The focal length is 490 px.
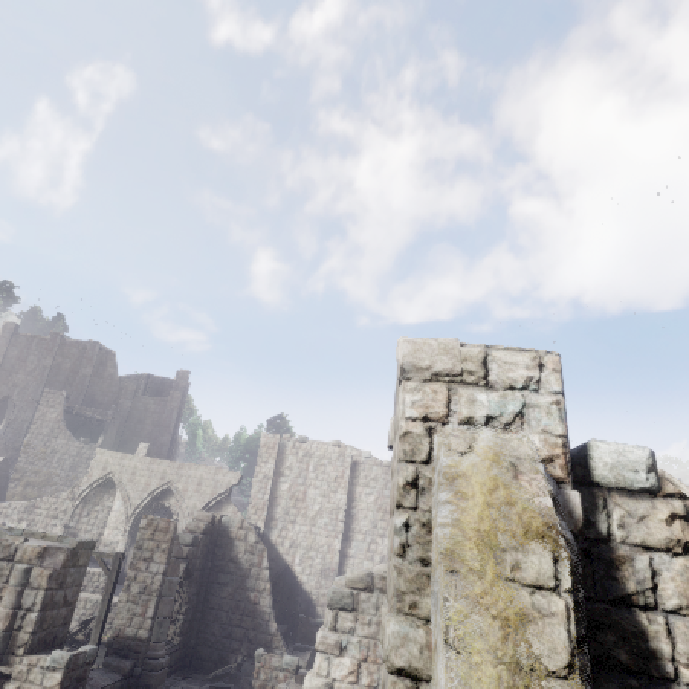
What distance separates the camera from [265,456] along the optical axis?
108 feet

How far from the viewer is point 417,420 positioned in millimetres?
4157

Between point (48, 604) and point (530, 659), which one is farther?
point (48, 604)

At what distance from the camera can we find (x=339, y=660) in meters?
11.4

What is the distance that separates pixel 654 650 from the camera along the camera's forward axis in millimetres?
3610

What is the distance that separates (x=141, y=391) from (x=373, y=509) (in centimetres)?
4163

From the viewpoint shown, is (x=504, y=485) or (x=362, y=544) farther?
(x=362, y=544)

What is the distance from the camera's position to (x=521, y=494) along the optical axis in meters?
3.16

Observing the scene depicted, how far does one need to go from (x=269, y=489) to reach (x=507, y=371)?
98.9ft

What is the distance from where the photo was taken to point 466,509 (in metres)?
3.09

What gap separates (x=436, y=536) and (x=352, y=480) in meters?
29.8

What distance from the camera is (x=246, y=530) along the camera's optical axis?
72.6 ft

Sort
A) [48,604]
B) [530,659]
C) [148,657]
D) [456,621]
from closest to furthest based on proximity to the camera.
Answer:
1. [530,659]
2. [456,621]
3. [48,604]
4. [148,657]

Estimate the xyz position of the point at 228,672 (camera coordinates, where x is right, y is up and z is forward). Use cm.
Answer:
(-457, -1283, 1893)

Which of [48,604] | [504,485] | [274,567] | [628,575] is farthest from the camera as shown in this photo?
[274,567]

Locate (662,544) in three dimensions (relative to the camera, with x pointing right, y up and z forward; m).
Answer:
(2.36, -1.51, 3.88)

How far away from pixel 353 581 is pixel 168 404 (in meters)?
46.2

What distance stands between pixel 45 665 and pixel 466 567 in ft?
43.8

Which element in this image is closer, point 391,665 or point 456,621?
point 456,621

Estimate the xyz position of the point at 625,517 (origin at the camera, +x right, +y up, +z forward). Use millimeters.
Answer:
(2155, -1347, 3974)

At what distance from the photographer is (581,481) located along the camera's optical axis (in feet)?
13.5

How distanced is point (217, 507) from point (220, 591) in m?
11.4

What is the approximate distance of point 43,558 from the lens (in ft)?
41.6
